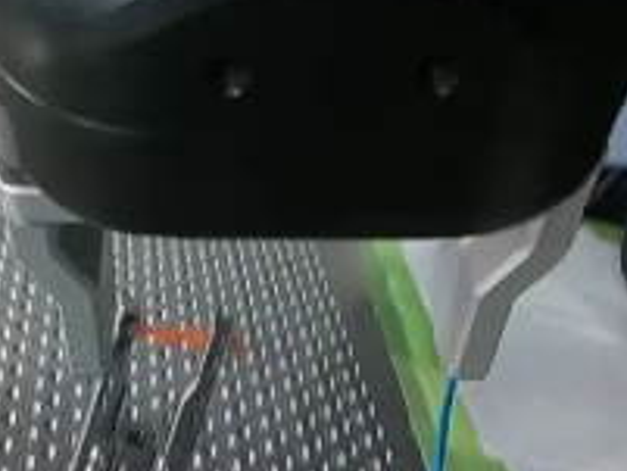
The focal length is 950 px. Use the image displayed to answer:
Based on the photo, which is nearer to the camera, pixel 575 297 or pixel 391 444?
pixel 391 444

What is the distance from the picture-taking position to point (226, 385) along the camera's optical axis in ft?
1.688

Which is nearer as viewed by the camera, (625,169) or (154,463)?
(154,463)

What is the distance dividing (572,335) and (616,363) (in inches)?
1.50

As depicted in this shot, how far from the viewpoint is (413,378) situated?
59.0 centimetres

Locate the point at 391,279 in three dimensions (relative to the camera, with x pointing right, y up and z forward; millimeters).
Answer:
(57, -33, 713)

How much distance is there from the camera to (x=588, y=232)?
0.982 m

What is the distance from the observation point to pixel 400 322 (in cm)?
65.1

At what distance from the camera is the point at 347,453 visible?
49.6 centimetres

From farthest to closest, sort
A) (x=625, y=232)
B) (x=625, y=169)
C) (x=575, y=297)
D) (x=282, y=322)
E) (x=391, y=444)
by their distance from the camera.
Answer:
1. (x=625, y=169)
2. (x=625, y=232)
3. (x=575, y=297)
4. (x=282, y=322)
5. (x=391, y=444)

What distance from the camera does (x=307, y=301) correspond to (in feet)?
2.078

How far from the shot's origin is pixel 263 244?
69.0 centimetres

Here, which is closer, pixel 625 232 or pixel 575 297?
pixel 575 297

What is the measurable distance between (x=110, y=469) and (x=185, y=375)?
0.252 metres

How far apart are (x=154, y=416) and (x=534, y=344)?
0.344m

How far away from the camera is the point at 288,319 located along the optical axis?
60.5 cm

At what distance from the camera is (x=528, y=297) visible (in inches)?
31.32

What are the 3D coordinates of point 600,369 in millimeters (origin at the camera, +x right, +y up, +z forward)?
(211, -100, 725)

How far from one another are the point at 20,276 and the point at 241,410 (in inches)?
6.20

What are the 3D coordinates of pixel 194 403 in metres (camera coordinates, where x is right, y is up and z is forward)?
(-0.032, -0.046, 0.252)

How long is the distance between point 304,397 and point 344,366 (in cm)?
5.1

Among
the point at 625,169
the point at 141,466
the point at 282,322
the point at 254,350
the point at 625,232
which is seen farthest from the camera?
the point at 625,169

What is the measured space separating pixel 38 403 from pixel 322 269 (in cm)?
28.5
